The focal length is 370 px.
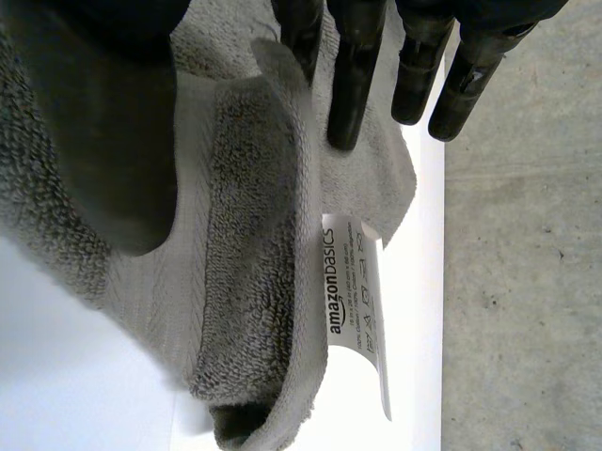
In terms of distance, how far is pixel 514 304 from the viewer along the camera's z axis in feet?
1.851

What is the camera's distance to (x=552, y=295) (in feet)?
1.772

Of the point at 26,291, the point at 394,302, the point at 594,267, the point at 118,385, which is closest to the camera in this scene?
the point at 26,291

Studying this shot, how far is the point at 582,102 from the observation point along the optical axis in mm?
563

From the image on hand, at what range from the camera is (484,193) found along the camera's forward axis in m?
0.617

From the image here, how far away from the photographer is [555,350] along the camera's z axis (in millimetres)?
526

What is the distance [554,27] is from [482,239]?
1.208 feet

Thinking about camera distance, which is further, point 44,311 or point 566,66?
point 566,66

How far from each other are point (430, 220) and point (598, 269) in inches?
9.28

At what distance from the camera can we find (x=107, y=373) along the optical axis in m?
0.140

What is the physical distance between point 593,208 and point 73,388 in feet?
2.141

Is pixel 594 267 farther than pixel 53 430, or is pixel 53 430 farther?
pixel 594 267

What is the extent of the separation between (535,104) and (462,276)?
305 mm

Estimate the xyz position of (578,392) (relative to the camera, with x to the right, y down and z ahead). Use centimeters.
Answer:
(38.6, 23.3, 50.4)

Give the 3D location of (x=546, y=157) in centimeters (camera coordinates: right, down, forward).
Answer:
(39.1, -10.2, 57.6)

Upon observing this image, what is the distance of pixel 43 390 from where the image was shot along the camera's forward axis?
0.122 metres

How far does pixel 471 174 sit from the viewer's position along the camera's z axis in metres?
0.634

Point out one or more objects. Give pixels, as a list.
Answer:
- towel (246, 283)
